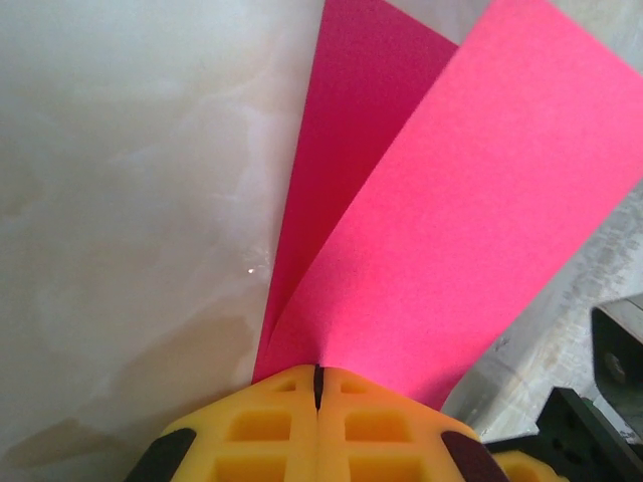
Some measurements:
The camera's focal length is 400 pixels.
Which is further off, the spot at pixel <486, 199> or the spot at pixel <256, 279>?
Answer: The spot at pixel <486, 199> is farther.
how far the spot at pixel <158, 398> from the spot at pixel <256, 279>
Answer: Close to 0.026m.
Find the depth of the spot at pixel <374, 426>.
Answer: Estimated at 0.072m.
